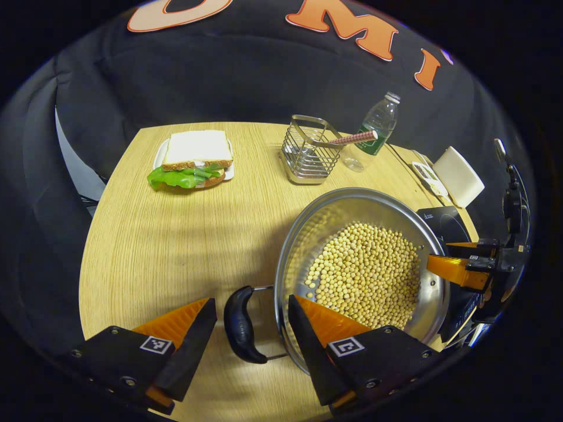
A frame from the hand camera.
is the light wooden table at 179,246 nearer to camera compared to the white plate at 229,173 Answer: yes
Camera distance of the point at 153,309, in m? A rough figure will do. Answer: About 0.15m.
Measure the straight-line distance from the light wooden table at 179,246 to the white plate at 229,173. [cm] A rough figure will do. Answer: Best guess: 15cm.
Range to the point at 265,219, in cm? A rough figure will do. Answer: Roughly 27cm.
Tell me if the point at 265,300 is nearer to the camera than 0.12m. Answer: no
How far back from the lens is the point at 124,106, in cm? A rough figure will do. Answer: It's roughly 32cm from the lens.
